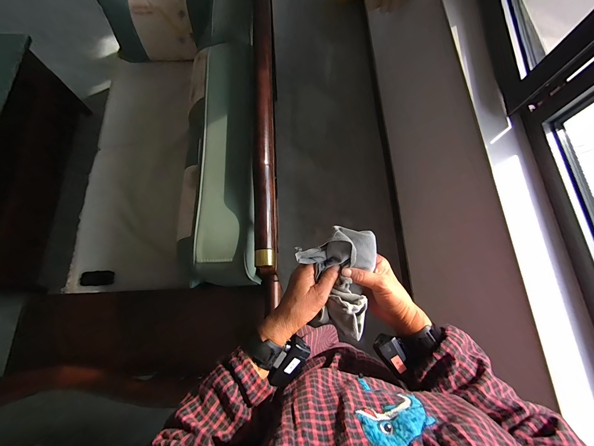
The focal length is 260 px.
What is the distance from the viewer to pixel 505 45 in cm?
81.6

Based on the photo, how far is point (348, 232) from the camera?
39.1 cm

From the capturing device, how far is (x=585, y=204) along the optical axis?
685mm

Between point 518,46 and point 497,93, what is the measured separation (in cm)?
12.5

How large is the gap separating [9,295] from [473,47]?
2.03 meters

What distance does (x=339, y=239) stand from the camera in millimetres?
362

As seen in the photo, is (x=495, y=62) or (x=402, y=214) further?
(x=402, y=214)

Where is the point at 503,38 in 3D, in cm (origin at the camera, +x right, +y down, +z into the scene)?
(64.7, -57.8, 82.6)

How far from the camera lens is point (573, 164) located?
2.349ft

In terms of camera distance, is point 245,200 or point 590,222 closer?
point 245,200

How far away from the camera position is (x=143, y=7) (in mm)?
1134

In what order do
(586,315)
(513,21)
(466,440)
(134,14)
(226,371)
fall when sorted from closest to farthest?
(466,440) → (226,371) → (586,315) → (513,21) → (134,14)

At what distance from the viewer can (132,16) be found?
44.88 inches

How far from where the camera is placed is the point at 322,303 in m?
0.37

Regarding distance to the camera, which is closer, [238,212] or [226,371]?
[226,371]

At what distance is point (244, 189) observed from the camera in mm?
621

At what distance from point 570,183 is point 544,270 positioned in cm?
24.0

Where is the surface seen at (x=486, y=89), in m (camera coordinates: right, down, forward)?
(0.631, -0.443, 0.876)

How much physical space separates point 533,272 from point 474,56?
746 millimetres

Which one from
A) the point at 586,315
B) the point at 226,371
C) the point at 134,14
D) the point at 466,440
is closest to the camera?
the point at 466,440

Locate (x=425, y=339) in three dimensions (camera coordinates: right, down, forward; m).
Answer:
(0.182, 0.165, 0.373)

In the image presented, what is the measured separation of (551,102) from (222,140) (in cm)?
90.4

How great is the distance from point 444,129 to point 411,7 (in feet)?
1.94
